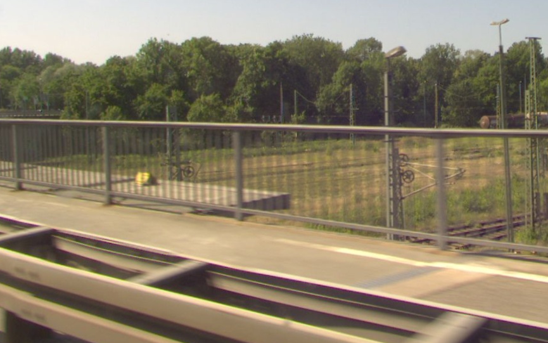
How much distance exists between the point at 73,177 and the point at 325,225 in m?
35.9

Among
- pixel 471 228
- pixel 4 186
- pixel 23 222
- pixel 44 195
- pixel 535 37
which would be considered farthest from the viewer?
pixel 535 37

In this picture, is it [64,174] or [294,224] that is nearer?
[64,174]

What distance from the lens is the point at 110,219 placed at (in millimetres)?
7143

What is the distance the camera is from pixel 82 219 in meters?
7.19

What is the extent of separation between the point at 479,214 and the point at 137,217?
43.4m

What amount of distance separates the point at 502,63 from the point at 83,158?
78.6 feet

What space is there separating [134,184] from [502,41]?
23.1m

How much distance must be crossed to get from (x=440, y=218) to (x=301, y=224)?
34.1 ft

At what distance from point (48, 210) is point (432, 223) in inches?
1553

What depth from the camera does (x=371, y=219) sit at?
44.6 meters

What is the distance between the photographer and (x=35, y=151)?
9.61 m

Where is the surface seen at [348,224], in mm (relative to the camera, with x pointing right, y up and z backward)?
(5238, -3543, -43426)

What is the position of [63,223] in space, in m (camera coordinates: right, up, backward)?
(-2.15, -0.50, -7.07)

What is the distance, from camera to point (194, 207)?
7635 mm

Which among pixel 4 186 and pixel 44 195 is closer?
pixel 44 195

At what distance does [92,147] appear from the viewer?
27.9ft

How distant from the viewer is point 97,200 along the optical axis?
8410mm

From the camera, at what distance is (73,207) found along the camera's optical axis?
794cm

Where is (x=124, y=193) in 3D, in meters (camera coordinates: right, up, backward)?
(-1.75, -0.23, -7.97)

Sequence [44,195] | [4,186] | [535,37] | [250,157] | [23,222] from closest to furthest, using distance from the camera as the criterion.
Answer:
[250,157], [23,222], [44,195], [4,186], [535,37]

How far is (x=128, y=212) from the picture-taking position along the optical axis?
7.44 m

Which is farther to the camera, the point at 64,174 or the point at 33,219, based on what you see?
the point at 64,174
